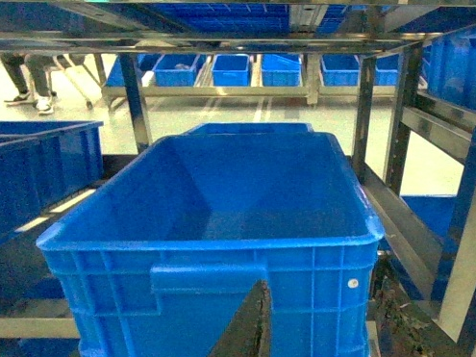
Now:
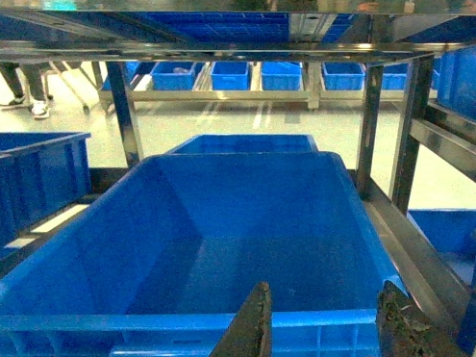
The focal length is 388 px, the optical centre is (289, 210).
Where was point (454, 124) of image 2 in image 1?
[442, 111]
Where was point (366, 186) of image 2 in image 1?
[361, 171]
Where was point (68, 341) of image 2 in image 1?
[117, 262]
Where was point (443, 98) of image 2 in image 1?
[433, 89]
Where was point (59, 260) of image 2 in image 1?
[98, 211]
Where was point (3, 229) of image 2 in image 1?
[29, 206]
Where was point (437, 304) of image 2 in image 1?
[420, 265]
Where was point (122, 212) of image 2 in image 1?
[144, 181]
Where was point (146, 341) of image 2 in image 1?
[178, 260]
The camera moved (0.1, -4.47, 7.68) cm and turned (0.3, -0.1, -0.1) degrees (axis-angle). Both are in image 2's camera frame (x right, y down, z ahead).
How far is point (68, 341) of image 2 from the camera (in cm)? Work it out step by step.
In image 1: (117, 262)
Lens distortion: small
Corrected for the turn = (117, 262) rotated by (-0.3, 0.1, 0.1) degrees = (118, 264)
Parallax in y = 264 - 341 = -77 px
Pixels from centre = 264 - 210 = 54 px
Depth = (focal length * move down - pixels from centre * move ahead) / parallax = (388 * (-4.47) - 54 * 7.68) / (-77) = (-1734.36 - 414.72) / (-77) = -2149.08 / (-77) = 27.9 cm
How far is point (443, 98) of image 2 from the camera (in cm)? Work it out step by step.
In image 1: (433, 89)
Lens distortion: small
Corrected for the turn = (433, 89) rotated by (-0.3, 0.1, 0.1) degrees = (434, 91)
Parallax in x = 434 - 443 = -9 px, too small to triangulate
Depth: about 102.1 cm
